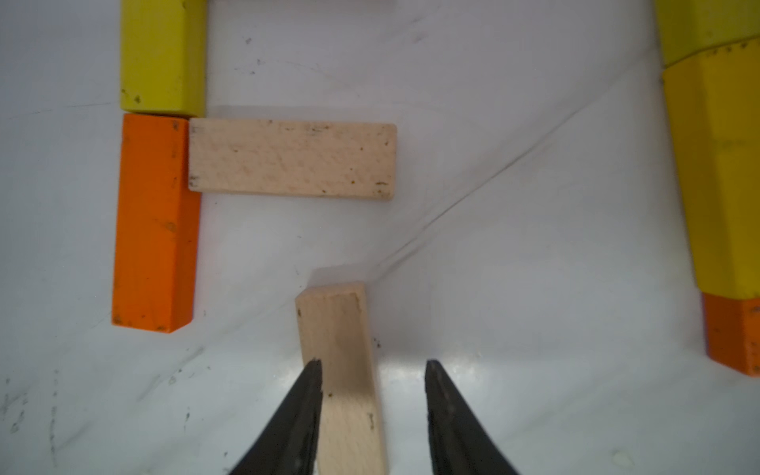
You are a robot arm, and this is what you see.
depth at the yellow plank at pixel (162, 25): 0.111 metres
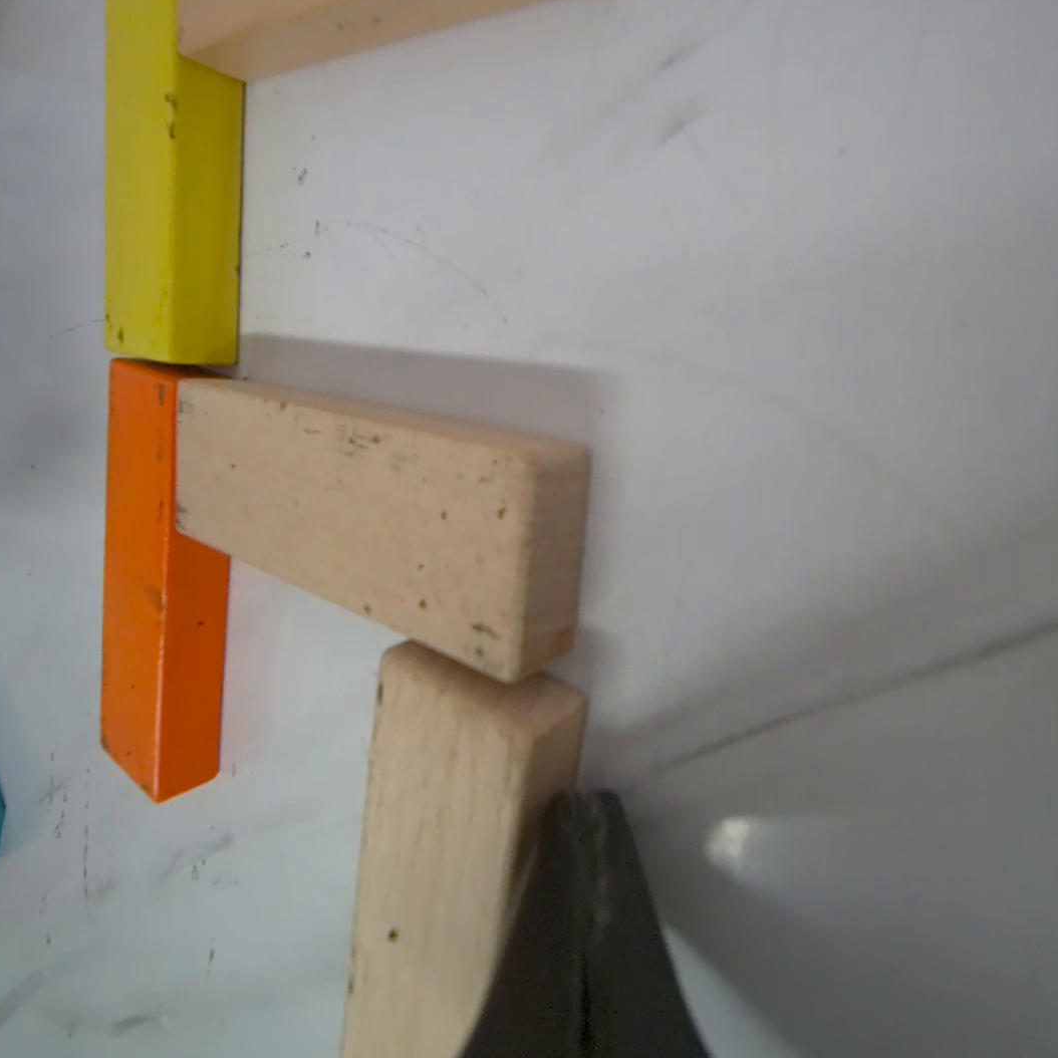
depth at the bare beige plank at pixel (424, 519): 0.092 metres
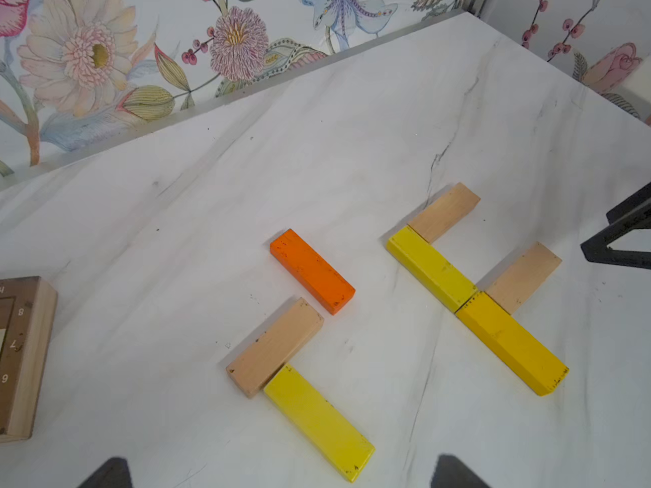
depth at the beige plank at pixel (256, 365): 0.275 metres
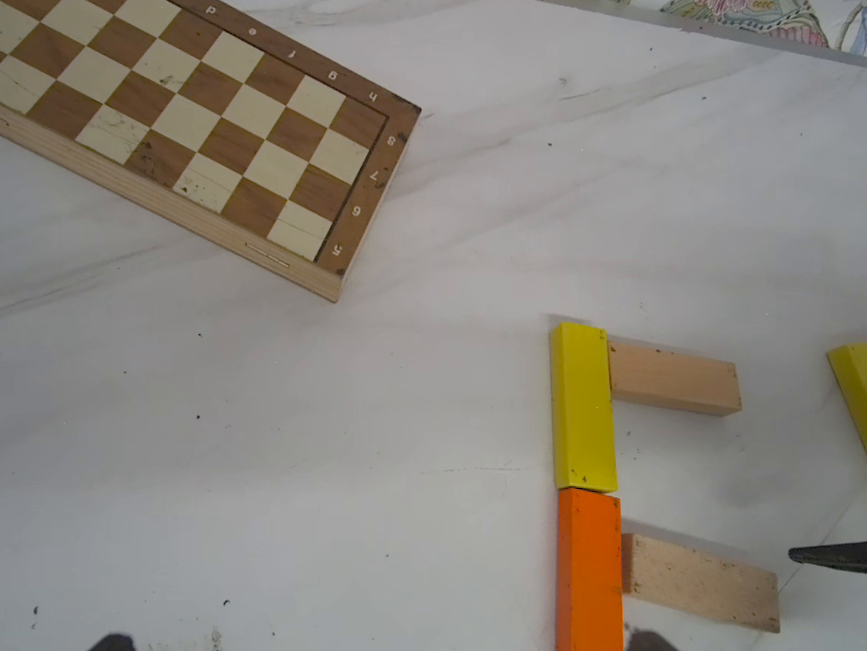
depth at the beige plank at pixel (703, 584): 0.264 metres
